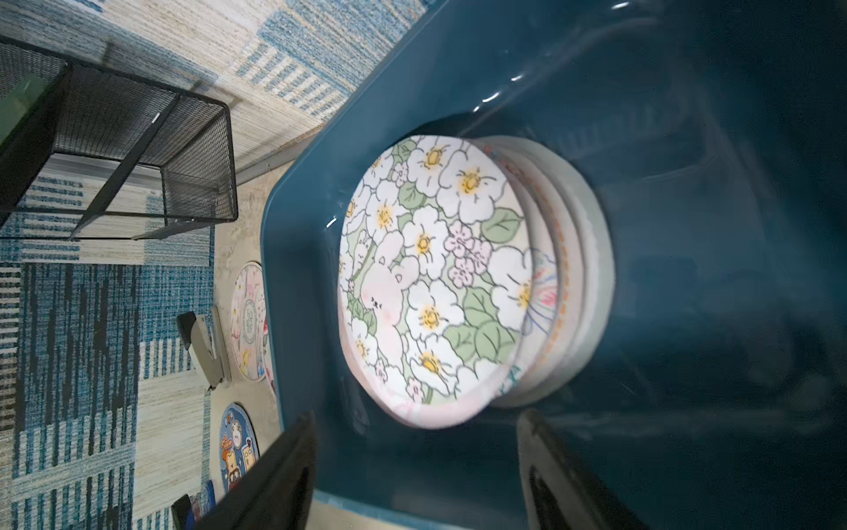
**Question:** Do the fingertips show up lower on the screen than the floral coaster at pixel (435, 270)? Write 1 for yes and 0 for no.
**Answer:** 1

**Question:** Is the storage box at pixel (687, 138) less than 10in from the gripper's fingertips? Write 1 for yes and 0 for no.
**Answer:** 1

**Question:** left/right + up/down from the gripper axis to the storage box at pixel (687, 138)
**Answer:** right: 5.3in, up: 2.9in

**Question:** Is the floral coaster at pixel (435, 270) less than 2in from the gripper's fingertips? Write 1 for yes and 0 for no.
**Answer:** 0

